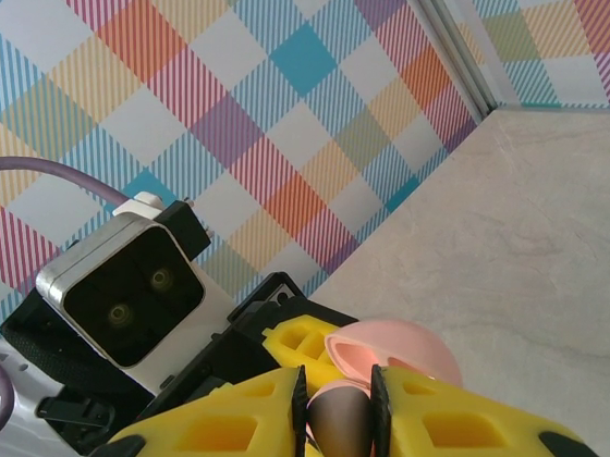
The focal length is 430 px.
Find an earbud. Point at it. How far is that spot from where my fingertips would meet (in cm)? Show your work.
Where the fingertips would meet: pixel (338, 389), depth ≈ 9.3 cm
Earbud: pixel (339, 423), depth ≈ 8.4 cm
Forward = object depth - fingertip depth = 8.4 - 9.3 = -0.9 cm
Right of the fingertips ≈ 0.0 cm
Down from the fingertips ≈ 0.4 cm
Straight-line distance = √(forward² + right² + down²) = √((-0.9)² + 0.0² + 0.4²) = 1.0 cm
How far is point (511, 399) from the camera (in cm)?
41.9
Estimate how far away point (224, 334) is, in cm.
17.7
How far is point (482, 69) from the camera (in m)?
0.81
